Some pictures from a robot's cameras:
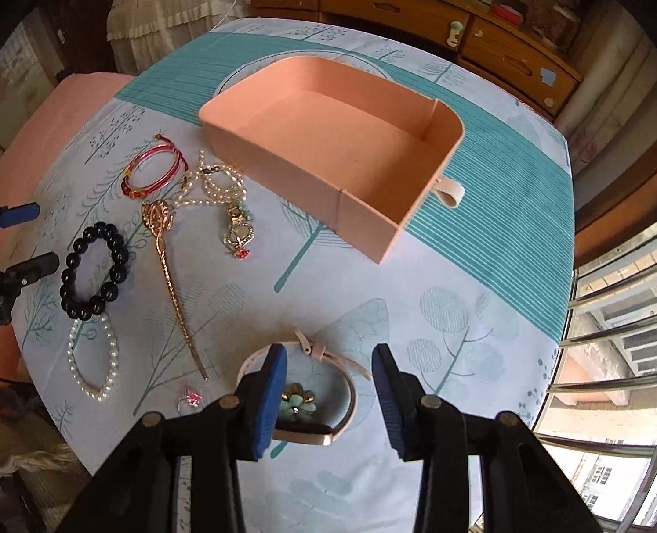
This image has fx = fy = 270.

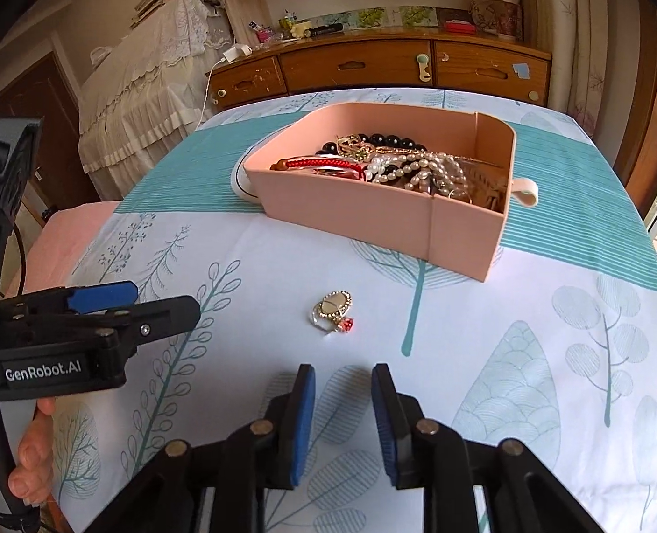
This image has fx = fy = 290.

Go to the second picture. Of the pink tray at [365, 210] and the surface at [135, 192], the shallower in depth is the pink tray at [365, 210].
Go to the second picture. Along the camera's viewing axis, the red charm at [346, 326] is 14.3 cm out.
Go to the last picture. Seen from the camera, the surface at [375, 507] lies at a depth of 8.6 cm.
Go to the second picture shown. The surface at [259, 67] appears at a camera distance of 81.4 cm.
